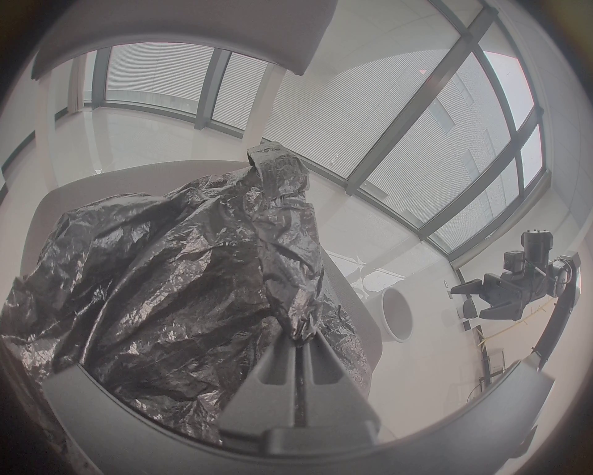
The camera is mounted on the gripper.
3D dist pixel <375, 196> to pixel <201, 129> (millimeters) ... 1764
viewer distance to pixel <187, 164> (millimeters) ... 184
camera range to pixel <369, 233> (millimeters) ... 1220
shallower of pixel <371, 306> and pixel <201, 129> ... pixel <371, 306>
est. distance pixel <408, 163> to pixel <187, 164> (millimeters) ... 1724
